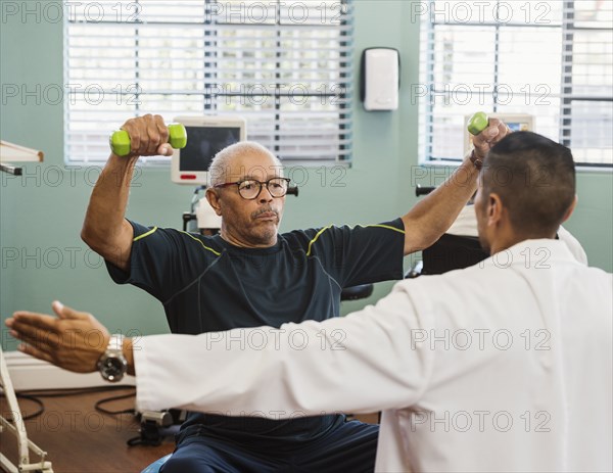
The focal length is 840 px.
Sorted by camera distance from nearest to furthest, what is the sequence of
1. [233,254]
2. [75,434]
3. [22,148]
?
[233,254] < [22,148] < [75,434]

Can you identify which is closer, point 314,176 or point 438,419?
point 438,419

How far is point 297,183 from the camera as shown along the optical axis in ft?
14.1

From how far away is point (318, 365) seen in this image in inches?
51.1

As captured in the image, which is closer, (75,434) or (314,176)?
(75,434)

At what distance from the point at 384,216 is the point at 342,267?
6.75 ft

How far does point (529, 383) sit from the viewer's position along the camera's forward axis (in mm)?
1339

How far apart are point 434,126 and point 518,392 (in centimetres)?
323

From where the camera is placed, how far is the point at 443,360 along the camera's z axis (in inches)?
51.4

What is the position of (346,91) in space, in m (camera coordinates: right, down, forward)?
(0.21, -0.75, 4.34)

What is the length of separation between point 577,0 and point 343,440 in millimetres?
3223

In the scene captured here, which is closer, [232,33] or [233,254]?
[233,254]

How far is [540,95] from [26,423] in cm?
302

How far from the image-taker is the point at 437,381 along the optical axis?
1.32m

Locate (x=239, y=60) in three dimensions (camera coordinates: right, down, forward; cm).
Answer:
(-34, -90, 432)

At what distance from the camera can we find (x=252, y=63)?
434cm

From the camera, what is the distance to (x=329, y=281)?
7.29 ft

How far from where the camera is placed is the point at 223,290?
7.00ft

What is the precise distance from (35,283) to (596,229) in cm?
283

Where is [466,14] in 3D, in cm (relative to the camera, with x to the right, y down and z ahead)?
(83, -116, 441)

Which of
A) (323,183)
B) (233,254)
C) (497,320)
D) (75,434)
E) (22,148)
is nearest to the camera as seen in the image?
(497,320)

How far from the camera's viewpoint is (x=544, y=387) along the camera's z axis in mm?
1342

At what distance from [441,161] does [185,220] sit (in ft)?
5.27
